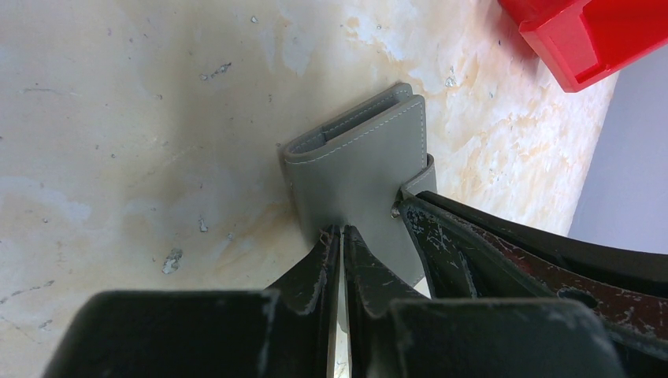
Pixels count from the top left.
Estimate, in the real 3D scene, the distance from the point at (113, 57) to the point at (376, 157). A rough figure will do. Approximately 4 inches.
Depth of the point at (113, 57) from the viewer? A rough figure will do. Approximately 4 inches.
So how far away from us is the point at (83, 171) in this picture? A rough figure will do. Approximately 4 inches.
how far the point at (490, 86) from the point at (489, 239)
A rough figure will do. Approximately 6 inches.
